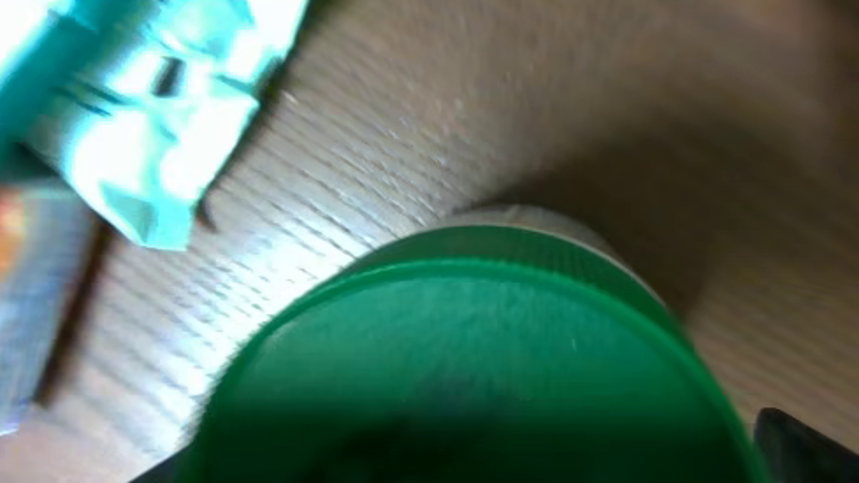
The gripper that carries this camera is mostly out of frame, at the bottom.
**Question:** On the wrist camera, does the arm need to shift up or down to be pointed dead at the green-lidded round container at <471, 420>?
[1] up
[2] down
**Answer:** [1] up

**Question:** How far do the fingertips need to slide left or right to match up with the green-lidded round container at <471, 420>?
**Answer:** left: 0.2 centimeters

